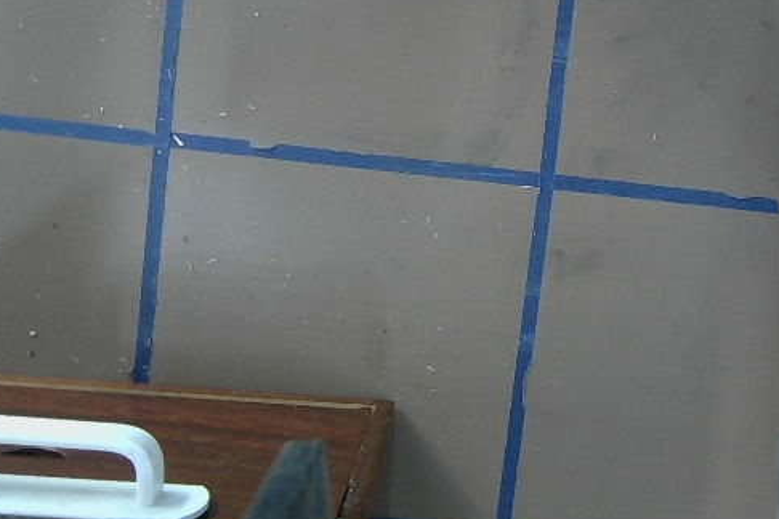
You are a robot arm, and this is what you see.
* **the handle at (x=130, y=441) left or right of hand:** left
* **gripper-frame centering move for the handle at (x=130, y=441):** left 0.185 m and down 0.083 m
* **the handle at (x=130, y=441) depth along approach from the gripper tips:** 0.182 m
